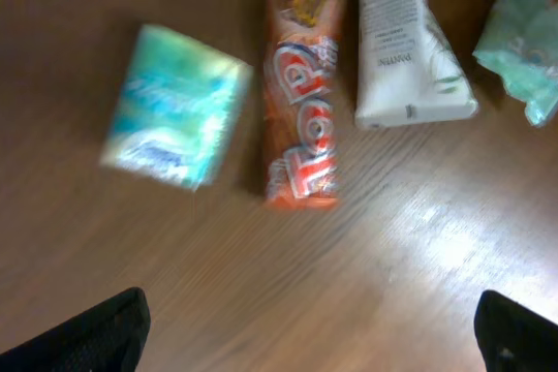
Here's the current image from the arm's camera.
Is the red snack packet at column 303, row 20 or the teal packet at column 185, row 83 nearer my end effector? The teal packet is nearer.
